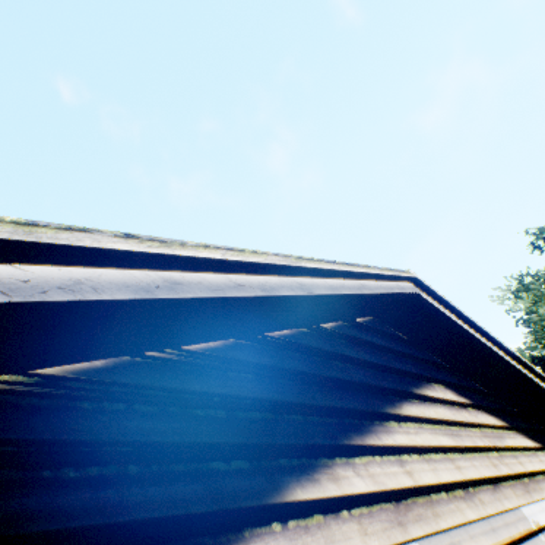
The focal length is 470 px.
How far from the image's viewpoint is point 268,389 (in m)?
2.57

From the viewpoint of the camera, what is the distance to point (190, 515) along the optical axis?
5.30 feet

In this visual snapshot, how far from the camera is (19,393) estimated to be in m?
1.55

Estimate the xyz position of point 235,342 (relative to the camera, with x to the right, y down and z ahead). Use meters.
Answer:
(-0.22, 0.43, 2.71)

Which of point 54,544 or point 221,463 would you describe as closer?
point 54,544

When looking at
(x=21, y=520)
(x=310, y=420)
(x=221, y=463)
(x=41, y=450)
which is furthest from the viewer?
(x=310, y=420)

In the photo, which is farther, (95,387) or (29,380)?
(95,387)

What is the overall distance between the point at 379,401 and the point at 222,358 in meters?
1.53

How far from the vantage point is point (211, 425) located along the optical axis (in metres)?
2.04

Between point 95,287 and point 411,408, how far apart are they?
312cm

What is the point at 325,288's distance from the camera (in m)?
2.80

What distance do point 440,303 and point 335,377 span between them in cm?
224

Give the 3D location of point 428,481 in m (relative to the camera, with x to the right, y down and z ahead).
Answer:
(1.06, 1.44, 3.02)

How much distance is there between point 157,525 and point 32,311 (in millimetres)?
837

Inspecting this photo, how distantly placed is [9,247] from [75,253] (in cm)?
19

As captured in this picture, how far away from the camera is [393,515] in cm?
246

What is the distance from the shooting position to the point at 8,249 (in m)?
1.19

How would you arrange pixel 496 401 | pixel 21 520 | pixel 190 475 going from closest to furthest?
pixel 21 520
pixel 190 475
pixel 496 401

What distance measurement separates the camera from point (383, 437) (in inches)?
120

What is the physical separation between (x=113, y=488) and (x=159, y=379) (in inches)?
23.9

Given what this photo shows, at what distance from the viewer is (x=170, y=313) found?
1694 millimetres

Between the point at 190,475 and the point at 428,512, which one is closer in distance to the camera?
the point at 190,475

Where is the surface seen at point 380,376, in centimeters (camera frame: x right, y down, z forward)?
(91, 90, 384)
